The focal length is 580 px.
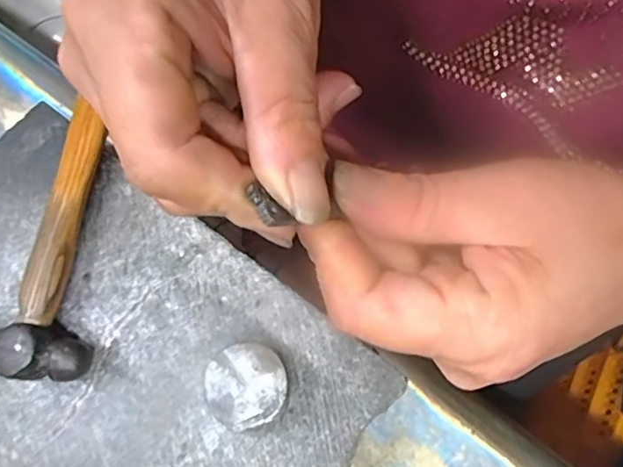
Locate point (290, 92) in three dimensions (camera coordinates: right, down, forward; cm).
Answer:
(-0.6, -3.7, 15.1)

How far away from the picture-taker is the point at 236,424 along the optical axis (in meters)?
0.229

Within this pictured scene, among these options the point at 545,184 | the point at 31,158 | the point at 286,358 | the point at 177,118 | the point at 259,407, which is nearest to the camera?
the point at 177,118

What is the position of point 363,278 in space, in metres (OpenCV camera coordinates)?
(0.014, 0.013, 0.161)

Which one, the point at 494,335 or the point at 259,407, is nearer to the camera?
the point at 494,335

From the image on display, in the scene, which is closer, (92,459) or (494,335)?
(494,335)

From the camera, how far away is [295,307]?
0.861ft

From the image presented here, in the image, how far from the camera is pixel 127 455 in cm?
24.5

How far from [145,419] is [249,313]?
63 mm

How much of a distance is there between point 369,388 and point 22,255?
6.79 inches

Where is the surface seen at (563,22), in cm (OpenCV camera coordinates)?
(9.7, -8.1, 22.3)

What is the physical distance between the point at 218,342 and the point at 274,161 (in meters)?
0.133

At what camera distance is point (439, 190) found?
172 millimetres

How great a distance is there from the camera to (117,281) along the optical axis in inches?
10.46

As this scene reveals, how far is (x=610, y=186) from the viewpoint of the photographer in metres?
0.167

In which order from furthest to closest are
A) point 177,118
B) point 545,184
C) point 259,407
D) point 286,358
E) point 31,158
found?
point 31,158 → point 286,358 → point 259,407 → point 545,184 → point 177,118

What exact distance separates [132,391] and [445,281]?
0.158 meters

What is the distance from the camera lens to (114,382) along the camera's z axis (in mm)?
254

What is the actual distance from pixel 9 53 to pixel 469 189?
328 mm

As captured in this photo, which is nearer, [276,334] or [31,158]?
[276,334]

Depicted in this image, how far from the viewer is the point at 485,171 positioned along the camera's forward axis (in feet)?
0.563

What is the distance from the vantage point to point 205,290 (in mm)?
265

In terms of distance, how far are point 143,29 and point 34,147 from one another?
178 millimetres
